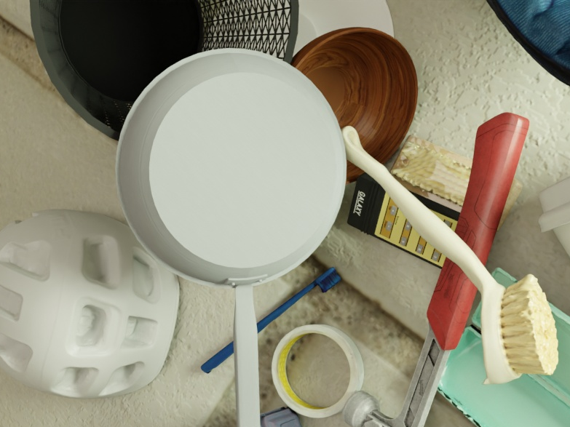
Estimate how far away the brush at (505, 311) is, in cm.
54.0
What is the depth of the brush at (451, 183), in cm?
61.4
